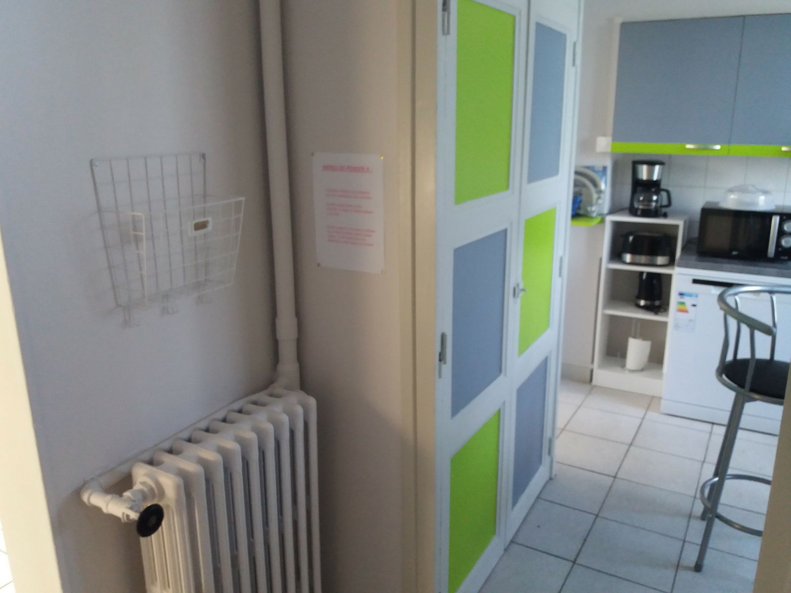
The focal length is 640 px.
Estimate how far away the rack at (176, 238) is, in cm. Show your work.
Endpoints: (167, 154), (167, 313)
Real size ≈ 34.0 cm
Size in the image = 313 - 154 = 159 px
Distance from the camera = focal length × real size / size in the image = 640 × 34.0 / 159 = 136.9 cm
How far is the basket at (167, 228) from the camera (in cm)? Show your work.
Endpoints: (167, 154), (167, 312)
Real size ≈ 33.8 cm
Size in the image = 312 - 154 = 158 px
Distance from the camera = focal length × real size / size in the image = 640 × 33.8 / 158 = 136.9 cm
